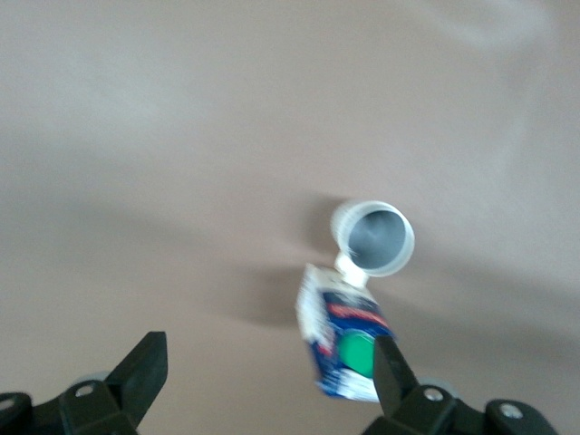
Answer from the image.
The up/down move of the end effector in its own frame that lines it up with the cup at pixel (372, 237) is one centimetre up.
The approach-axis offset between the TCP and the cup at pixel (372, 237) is thirty-four centimetres.
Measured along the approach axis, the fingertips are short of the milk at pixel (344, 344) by sixteen centimetres.
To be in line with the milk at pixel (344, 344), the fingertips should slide six centimetres right.
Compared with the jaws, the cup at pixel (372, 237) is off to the right.
